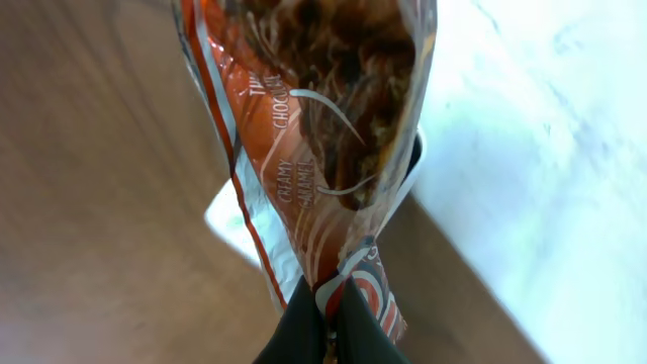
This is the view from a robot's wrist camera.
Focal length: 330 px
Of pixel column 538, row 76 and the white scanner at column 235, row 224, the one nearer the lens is pixel column 538, row 76.
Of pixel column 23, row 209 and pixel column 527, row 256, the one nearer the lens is pixel column 23, row 209.
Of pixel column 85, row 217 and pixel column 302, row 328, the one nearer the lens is pixel column 302, row 328.
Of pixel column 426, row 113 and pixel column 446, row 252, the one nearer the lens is pixel column 426, row 113.
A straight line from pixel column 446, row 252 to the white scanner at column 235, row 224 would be nineteen centimetres long.
